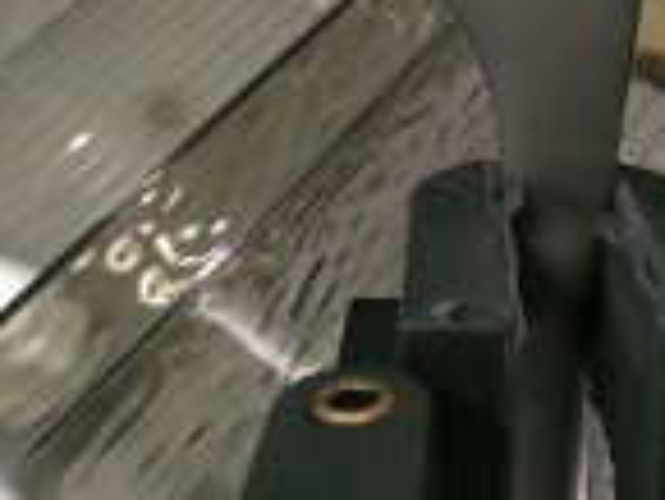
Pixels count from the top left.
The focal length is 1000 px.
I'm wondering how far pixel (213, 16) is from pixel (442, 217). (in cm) 33.0 cm
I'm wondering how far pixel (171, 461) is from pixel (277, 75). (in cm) 11.2 cm
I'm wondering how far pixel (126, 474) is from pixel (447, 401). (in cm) 23.3 cm
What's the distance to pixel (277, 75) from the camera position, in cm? 27.8 cm
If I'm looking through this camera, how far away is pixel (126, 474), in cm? 29.4 cm
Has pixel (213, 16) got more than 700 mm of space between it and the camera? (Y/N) N
